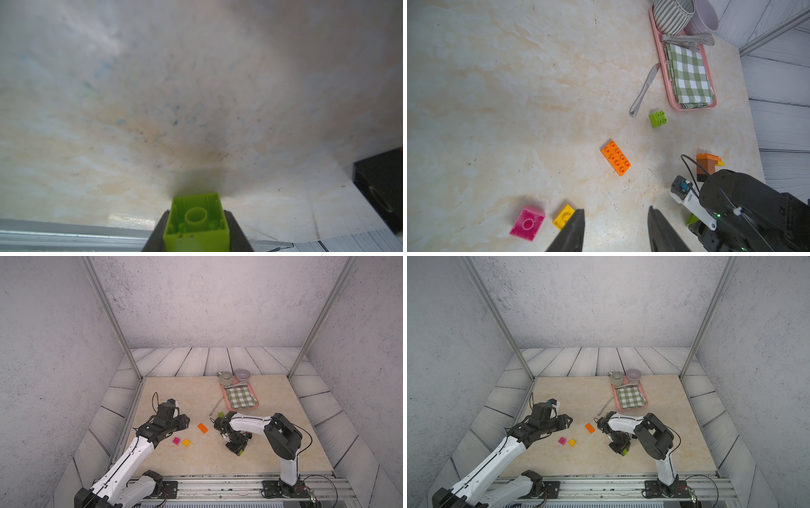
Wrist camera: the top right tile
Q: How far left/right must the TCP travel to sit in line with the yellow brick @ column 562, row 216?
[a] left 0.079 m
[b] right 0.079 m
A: a
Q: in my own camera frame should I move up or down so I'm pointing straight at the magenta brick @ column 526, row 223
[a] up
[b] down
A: b
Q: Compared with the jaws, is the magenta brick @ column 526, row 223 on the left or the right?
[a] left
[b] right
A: a
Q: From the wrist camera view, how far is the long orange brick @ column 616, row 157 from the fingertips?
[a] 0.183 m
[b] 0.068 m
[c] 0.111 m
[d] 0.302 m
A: a
